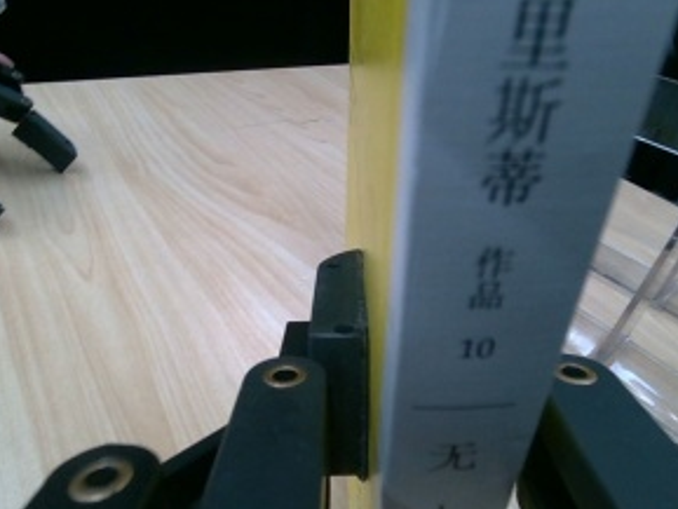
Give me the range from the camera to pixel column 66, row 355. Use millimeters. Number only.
241

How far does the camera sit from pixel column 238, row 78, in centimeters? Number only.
58.5

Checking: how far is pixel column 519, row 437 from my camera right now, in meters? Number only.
0.061

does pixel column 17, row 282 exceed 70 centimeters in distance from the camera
no

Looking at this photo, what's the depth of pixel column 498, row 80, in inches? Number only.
1.5

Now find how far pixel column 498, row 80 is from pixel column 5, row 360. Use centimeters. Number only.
26.2

